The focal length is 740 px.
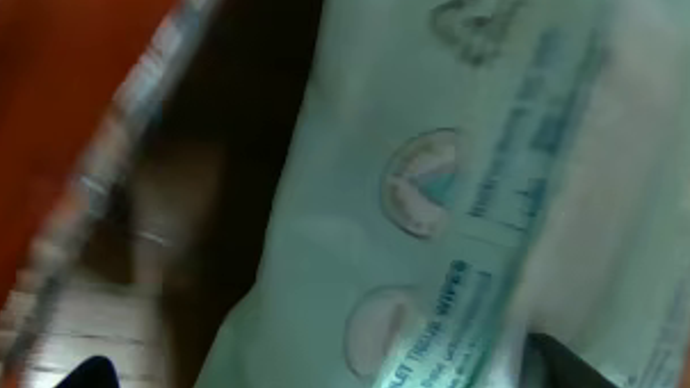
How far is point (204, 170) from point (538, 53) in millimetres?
49

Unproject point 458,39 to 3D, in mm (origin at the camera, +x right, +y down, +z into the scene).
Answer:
(12, -17, 81)

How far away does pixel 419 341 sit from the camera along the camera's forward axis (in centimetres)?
8.6

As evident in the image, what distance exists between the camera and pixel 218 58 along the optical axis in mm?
102

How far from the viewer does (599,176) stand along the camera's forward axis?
0.09 m

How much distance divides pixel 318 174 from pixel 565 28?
1.28 inches

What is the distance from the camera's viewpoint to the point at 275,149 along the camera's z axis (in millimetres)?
108

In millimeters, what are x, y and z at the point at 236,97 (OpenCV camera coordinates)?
(-15, -14, 104)

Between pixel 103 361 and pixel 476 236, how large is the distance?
49 mm

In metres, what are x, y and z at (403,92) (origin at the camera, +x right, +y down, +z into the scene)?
(0.006, -0.011, 0.081)

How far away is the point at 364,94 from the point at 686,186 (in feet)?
0.15

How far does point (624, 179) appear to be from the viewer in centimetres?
9.2

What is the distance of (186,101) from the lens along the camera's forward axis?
102mm

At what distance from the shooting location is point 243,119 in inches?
4.15

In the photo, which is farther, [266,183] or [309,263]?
[266,183]

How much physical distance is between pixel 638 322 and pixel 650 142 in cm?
2.4

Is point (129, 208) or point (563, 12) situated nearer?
point (563, 12)

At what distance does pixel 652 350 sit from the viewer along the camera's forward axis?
10.1 cm

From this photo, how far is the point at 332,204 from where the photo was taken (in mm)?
83

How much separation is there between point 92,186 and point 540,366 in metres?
0.06
